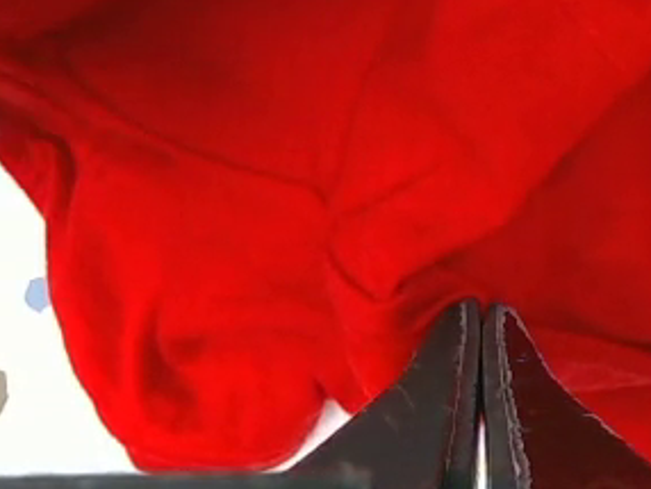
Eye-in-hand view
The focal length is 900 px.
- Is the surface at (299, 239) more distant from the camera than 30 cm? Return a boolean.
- False
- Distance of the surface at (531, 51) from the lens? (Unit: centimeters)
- The camera is 14.4 cm from the surface at (531, 51).
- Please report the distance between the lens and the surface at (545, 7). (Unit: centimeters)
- Roughly 14.1 cm.
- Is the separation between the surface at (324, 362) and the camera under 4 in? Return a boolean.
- False
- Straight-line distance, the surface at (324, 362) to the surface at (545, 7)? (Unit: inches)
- Somewhere around 4.5 in.
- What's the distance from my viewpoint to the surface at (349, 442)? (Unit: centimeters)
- Maybe 9.1 cm.
